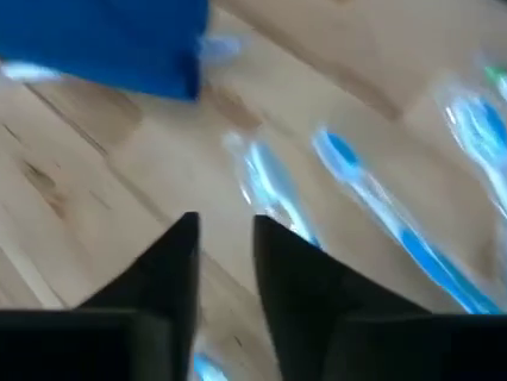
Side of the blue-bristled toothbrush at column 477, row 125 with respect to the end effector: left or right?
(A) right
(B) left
A
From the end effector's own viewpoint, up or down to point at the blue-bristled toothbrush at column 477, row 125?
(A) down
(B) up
B
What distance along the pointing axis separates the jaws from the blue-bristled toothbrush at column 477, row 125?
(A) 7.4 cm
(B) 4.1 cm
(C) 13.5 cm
A
